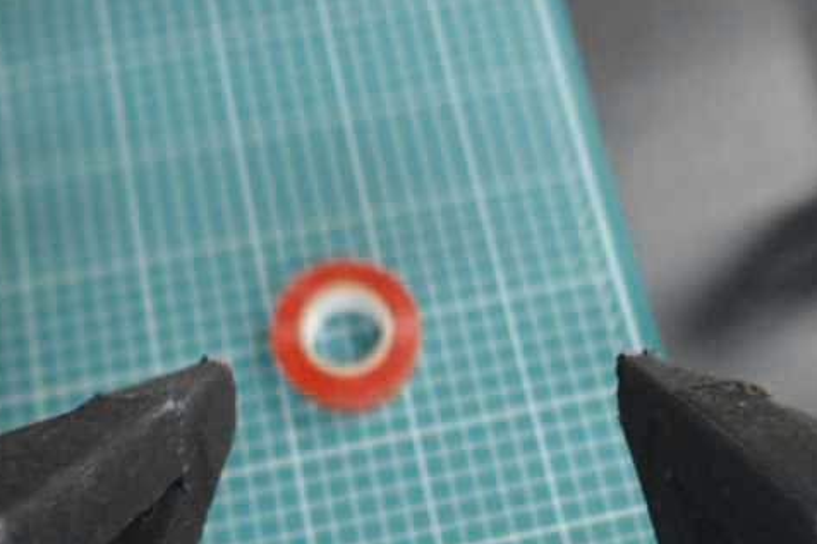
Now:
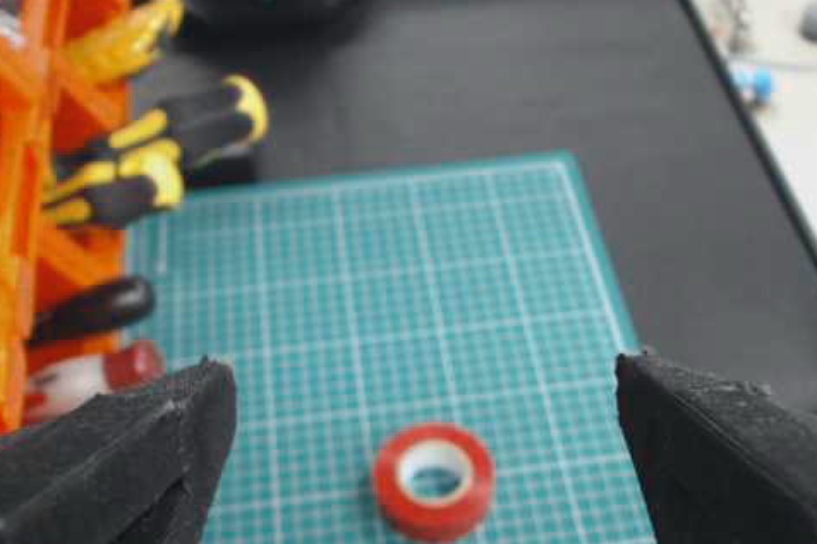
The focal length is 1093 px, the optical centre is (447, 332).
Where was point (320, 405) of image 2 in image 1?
[200, 233]
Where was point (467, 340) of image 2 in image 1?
[381, 131]
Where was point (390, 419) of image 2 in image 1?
[289, 247]
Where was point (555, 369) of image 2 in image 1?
[493, 165]
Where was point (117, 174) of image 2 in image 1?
out of view
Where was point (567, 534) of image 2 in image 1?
[511, 390]
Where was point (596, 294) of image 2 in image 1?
[541, 52]
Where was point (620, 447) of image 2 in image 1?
[573, 269]
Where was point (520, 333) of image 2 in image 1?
[447, 115]
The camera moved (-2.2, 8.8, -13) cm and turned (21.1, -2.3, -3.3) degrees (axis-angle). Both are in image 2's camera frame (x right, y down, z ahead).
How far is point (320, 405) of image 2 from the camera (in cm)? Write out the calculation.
In image 1: (200, 233)
Lens distortion: small
Without the rotation = (200, 233) rotated by (-21.1, 2.3, 3.3) degrees = (233, 629)
Shift in y = 629 - 405 = 224 px
Pixels from centre = 629 - 332 = 297 px
Depth = (focal length × move down - pixels from centre × move ahead) / shift = (1093 × 8.8 - 297 × (-13)) / 224 = (9618.4 - (-3861)) / 224 = 13479.4 / 224 = 60.2 cm
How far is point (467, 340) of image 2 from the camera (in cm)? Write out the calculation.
In image 1: (381, 131)
Lens distortion: small
Without the rotation = (381, 131) rotated by (-21.1, 2.3, 3.3) degrees = (425, 536)
Shift in y = 536 - 340 = 196 px
Pixels from centre = 536 - 332 = 204 px
Depth = (focal length × move down - pixels from centre × move ahead) / shift = (1093 × 8.8 - 204 × (-13)) / 196 = (9618.4 - (-2652)) / 196 = 12270.4 / 196 = 62.6 cm
